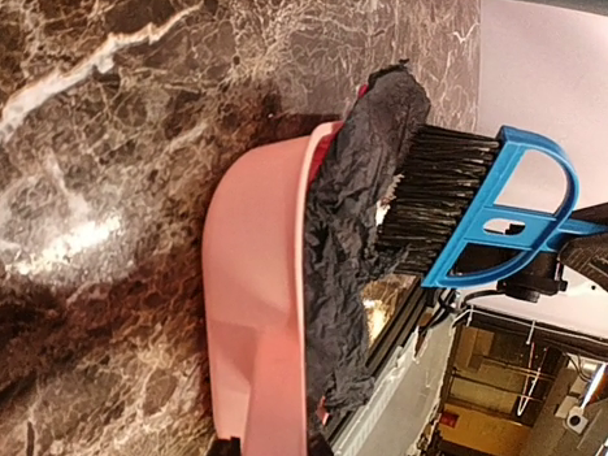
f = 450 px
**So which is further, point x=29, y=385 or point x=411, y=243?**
point x=411, y=243

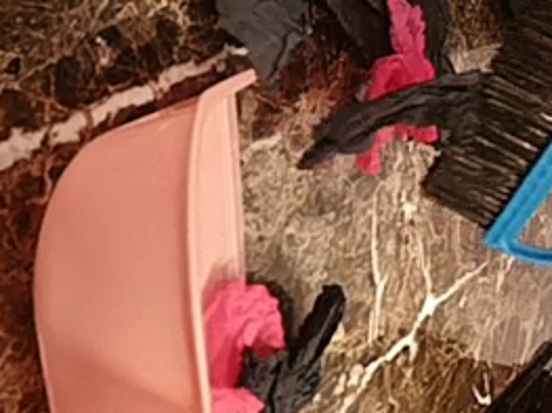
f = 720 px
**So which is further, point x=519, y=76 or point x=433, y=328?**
point x=433, y=328

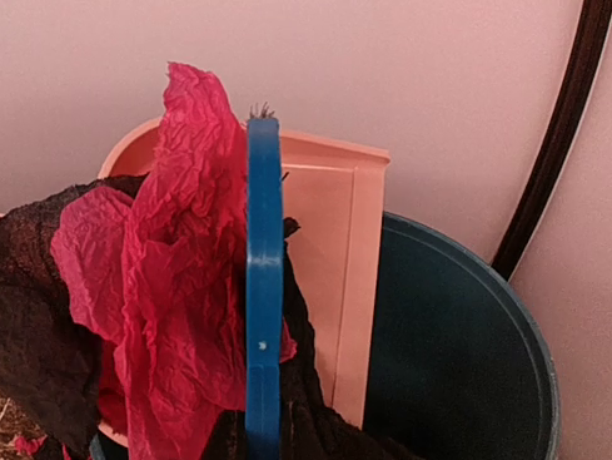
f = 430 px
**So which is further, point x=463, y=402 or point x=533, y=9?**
point x=533, y=9

